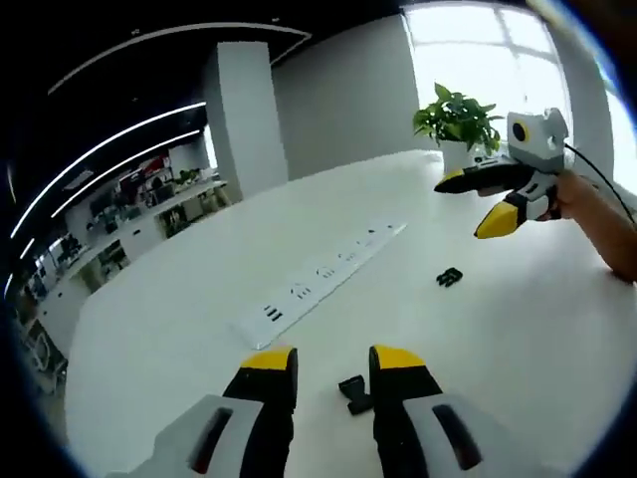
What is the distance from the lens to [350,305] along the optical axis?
207 mm

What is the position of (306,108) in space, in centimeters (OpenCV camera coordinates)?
(-31.9, -205.7, 253.1)

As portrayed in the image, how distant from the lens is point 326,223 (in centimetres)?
39.1

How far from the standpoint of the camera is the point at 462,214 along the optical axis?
341 millimetres

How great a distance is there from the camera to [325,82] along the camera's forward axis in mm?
2135

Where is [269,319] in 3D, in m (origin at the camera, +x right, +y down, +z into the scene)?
(-0.062, 0.071, 0.206)

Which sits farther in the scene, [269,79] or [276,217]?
[269,79]

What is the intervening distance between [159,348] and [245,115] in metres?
2.46

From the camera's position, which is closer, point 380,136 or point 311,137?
point 380,136

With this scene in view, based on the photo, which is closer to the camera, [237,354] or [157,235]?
[237,354]

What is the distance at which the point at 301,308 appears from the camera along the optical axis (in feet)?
0.70

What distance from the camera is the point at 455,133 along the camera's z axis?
1.736ft

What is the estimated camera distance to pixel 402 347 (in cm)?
15.4

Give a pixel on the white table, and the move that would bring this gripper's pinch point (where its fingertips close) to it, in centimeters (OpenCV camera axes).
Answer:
(179, 298), offset (-22.5, 2.2, 13.5)

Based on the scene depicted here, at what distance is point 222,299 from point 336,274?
0.499 ft

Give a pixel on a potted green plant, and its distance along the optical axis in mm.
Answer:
(456, 119), 535 mm

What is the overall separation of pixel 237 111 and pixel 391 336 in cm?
251.3

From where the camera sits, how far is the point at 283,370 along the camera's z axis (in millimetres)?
77

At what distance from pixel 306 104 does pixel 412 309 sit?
3186 mm
